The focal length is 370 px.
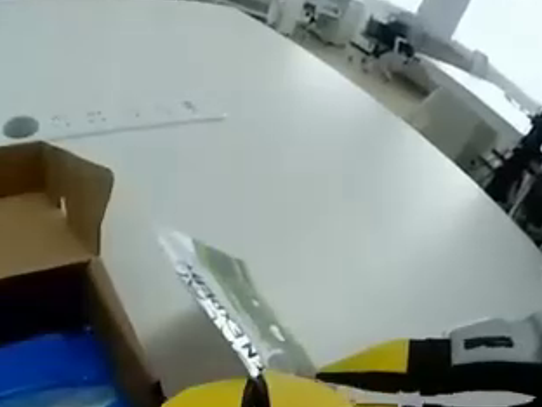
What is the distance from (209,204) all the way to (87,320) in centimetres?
18.8

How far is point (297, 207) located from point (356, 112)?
35.1 cm

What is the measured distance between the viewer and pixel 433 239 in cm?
43.5

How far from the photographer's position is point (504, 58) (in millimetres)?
3583

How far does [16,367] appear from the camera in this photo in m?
0.12

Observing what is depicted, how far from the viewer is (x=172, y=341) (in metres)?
0.22

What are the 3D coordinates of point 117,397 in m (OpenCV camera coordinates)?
(-0.065, 0.083, 0.132)

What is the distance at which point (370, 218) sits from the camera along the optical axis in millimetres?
413

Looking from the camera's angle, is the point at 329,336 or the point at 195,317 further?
the point at 329,336

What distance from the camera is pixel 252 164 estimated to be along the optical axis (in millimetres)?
404

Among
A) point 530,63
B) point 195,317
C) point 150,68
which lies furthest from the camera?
point 530,63

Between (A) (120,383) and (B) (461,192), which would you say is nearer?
(A) (120,383)

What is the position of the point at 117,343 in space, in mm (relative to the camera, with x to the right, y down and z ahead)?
(-61, 56, 131)

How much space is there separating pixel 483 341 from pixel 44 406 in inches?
7.87

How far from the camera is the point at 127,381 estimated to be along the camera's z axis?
0.431ft

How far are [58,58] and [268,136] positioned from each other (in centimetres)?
32.7

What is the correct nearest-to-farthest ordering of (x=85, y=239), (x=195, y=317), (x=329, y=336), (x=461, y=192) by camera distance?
(x=85, y=239) < (x=195, y=317) < (x=329, y=336) < (x=461, y=192)

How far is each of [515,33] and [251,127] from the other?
183.53 inches

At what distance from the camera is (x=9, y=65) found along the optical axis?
0.39 meters

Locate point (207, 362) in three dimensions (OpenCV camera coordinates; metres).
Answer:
(-0.040, 0.102, 0.219)

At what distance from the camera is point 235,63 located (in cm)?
62.0

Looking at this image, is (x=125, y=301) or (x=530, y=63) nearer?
(x=125, y=301)

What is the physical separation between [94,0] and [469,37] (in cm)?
457.0
